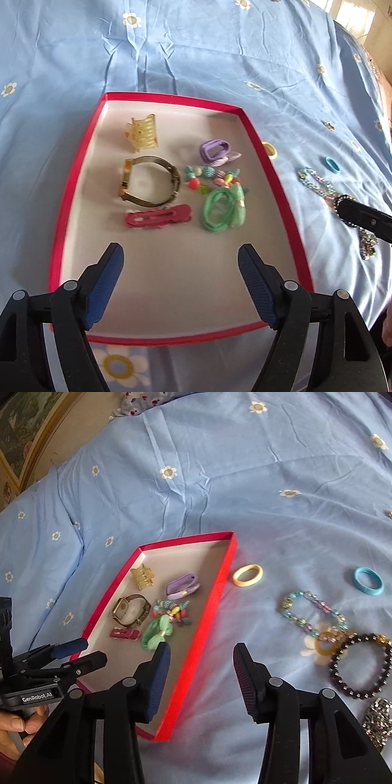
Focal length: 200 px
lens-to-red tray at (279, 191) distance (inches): 8
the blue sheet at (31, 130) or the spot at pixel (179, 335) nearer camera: spot at pixel (179, 335)
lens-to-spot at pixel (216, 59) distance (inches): 16
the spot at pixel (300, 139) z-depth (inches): 12
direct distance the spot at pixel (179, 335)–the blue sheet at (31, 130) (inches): 13
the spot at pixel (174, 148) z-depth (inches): 9
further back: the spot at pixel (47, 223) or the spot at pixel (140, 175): spot at pixel (140, 175)
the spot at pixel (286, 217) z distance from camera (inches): 8
